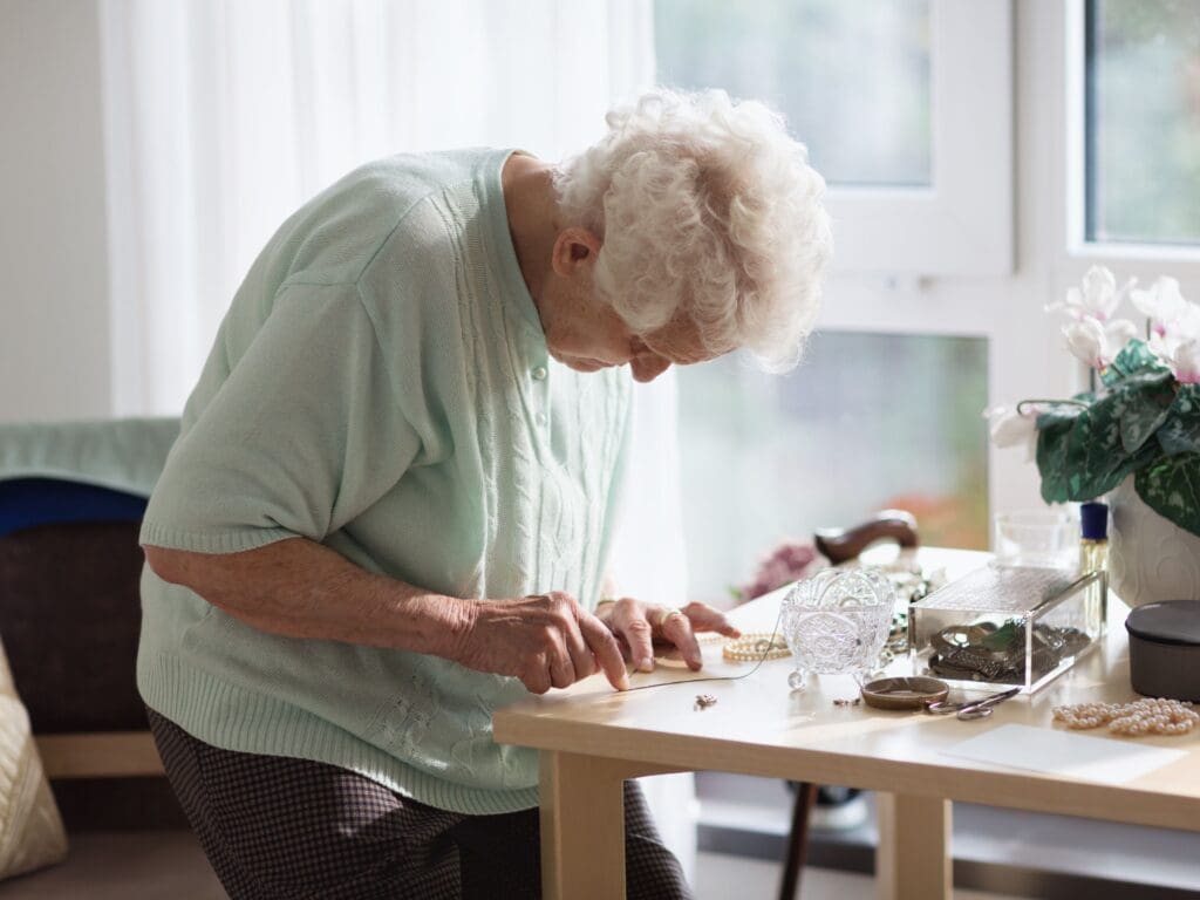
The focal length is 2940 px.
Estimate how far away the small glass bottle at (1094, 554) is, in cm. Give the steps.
Edge pixels: (1101, 501), (1101, 624)
Physical size ≈ 11.8 cm
Apparent size = 624 − 501 = 123 px
Distance = focal length × physical size ÷ apparent size = 2940 × 11.8 ÷ 123 = 282.0 cm
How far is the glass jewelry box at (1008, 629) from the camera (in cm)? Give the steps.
Edge pixels: (909, 619), (1103, 635)
Physical size ≈ 17.1 cm
Apparent size = √((1103 − 909)² + (635 − 619)²) = 195 px
Distance = focal length × physical size ÷ apparent size = 2940 × 17.1 ÷ 195 = 257.8 cm
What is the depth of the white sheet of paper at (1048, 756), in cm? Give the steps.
Edge pixels: (941, 750), (1184, 753)
Physical size ≈ 19.8 cm
Apparent size = √((1184 − 941)² + (753 − 750)²) = 243 px
Distance = focal length × physical size ÷ apparent size = 2940 × 19.8 ÷ 243 = 239.6 cm
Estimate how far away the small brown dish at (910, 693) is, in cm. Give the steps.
Edge pixels: (860, 693), (949, 693)
Physical size ≈ 7.6 cm
Apparent size = 949 − 860 = 89 px
Distance = focal length × physical size ÷ apparent size = 2940 × 7.6 ÷ 89 = 251.1 cm
